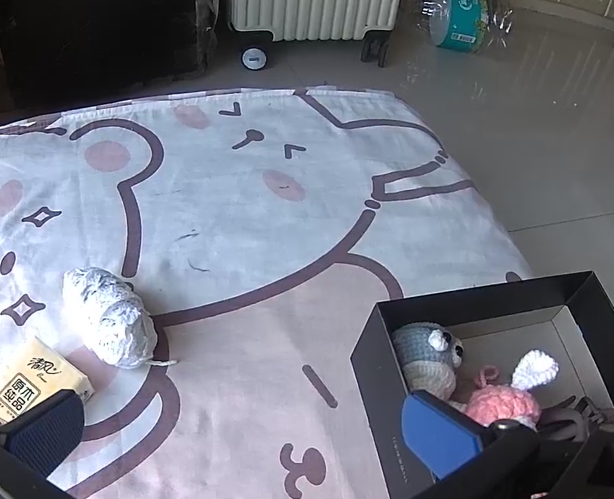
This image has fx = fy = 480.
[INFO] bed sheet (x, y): <178, 210>
